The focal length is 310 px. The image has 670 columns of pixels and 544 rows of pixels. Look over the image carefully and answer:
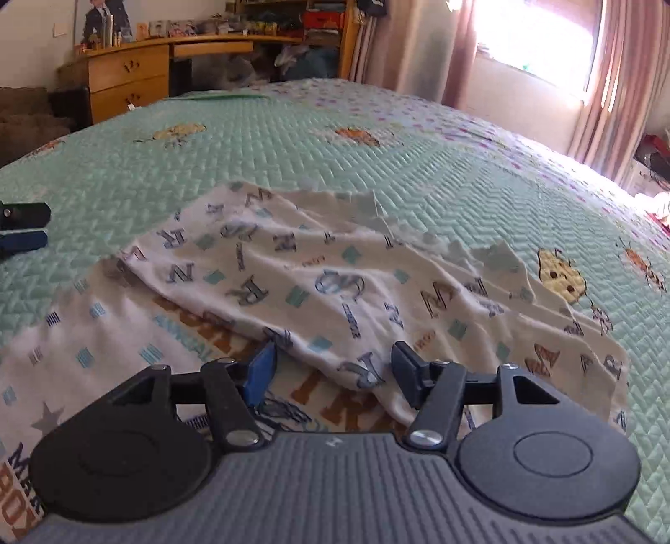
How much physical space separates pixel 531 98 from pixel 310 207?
2.158m

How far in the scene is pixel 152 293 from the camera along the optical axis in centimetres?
17.5

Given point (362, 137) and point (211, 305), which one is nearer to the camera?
point (211, 305)

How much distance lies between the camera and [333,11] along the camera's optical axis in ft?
4.800

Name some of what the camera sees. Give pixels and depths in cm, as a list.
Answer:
- green quilted bed [293,138]: 47.0 cm

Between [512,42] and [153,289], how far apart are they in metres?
2.856

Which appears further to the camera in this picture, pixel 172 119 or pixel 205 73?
pixel 205 73

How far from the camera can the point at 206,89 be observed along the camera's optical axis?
5.386ft

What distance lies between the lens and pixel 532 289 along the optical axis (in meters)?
0.232

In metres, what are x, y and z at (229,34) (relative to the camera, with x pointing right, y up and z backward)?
(-0.665, 1.489, -1.445)

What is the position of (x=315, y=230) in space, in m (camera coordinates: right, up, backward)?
(-0.017, 0.034, -0.249)

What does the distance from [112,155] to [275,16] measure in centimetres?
204.0

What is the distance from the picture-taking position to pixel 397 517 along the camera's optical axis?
39mm

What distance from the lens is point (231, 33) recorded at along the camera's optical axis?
144.9 centimetres

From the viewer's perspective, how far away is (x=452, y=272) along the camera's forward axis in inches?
9.15

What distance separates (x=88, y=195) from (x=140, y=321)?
0.819ft

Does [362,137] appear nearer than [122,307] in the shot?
No

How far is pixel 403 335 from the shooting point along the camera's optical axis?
0.177 m
